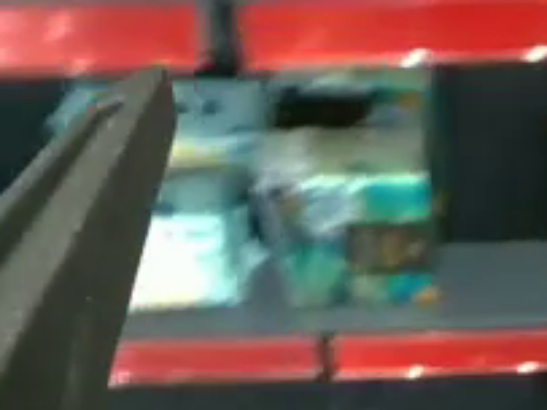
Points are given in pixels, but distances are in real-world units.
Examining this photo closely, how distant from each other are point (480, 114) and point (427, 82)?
0.20m

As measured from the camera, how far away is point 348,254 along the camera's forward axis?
0.75 m

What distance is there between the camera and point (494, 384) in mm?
1108

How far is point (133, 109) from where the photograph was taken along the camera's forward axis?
0.12 metres

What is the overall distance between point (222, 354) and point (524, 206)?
31.8 cm

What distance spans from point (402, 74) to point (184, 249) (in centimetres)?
23.7

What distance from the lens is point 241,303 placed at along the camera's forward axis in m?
0.84

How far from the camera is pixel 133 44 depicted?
0.53 metres

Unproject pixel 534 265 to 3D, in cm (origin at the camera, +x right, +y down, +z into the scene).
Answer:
(24.6, 5.8, 81.0)

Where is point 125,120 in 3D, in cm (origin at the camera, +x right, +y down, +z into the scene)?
(-1.9, -1.2, 12.4)

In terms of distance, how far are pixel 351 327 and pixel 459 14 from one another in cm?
38.6

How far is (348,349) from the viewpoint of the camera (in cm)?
80.4

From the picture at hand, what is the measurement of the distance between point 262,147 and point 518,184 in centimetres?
30.8

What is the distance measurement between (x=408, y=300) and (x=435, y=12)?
37.6 cm

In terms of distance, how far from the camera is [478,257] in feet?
2.71

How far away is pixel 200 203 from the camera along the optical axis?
0.79 meters

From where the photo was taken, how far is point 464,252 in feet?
2.73

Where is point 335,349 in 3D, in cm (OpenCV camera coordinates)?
(5.9, 12.8, 80.7)
